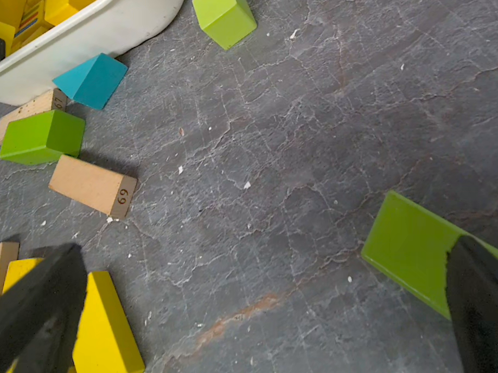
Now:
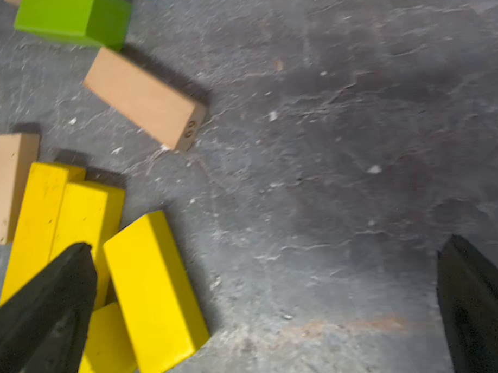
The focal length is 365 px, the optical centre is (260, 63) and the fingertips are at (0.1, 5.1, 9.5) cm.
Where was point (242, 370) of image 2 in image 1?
out of view
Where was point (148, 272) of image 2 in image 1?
[94, 325]
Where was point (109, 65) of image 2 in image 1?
[65, 166]
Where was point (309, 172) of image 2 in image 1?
[206, 203]
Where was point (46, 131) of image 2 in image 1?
[24, 239]
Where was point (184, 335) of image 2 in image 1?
out of view
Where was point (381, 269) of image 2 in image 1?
[258, 259]
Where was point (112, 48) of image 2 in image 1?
[70, 155]
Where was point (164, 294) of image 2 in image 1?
[107, 341]
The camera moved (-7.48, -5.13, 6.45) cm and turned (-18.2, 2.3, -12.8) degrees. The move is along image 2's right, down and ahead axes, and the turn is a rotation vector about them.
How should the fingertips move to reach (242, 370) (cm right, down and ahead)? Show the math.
Match in image 1: out of view, so can't triangulate
Depth ≈ 16.4 cm
Right of the camera ≈ -0.8 cm
Down from the camera ≈ 12.9 cm
From the fingertips = (right, down, depth) − fingertips = (-0.8, 12.9, 16.4) − (0.1, 5.1, 9.5) = (-0.9, 7.8, 6.9) cm
Would the fingertips close on that exact spot? no
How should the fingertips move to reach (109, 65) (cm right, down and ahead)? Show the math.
Match in image 1: (65, 166)
Lens distortion: small
Without the rotation = (65, 166) rotated by (18.2, -2.3, 12.8) degrees = (45, 2)
Shift in x = 45 − 109 = -64 px
Pixels from centre = 45 − 260 = -215 px
Depth = (focal length × move right − pixels from centre × move ahead) / shift = (365 × (-7.48) − (-215) × 6.45) / (-64) = (-2730.2 − (-1386.75)) / (-64) = -1343.45 / (-64) = 21.0 cm
Right of the camera = (x − centre x) × depth / focal length = (109 − 260) × 21.0 / 365 = -8.7 cm
Down from the camera = (y − centre y) × depth / focal length = (65 − 63) × 21.0 / 365 = 0.1 cm
From the fingertips = (right, down, depth) − fingertips = (-8.7, 0.1, 21.0) − (0.1, 5.1, 9.5) = (-8.8, -5.0, 11.5) cm
Would the fingertips close on that exact spot? no
